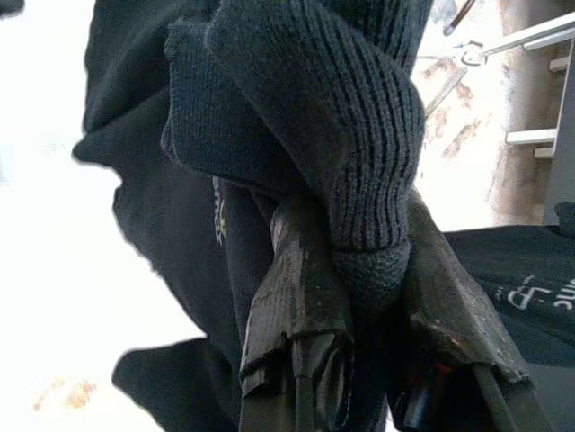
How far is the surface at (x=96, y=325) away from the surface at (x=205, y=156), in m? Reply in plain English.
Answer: Around 0.816 m, point to point.
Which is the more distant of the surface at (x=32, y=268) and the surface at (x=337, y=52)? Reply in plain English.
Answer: The surface at (x=32, y=268), it's more distant.
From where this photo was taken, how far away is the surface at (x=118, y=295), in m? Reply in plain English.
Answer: About 0.780 m.
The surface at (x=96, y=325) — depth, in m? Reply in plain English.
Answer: I'd estimate 0.766 m.
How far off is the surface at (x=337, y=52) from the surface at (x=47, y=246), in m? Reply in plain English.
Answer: About 0.811 m, straight-line.
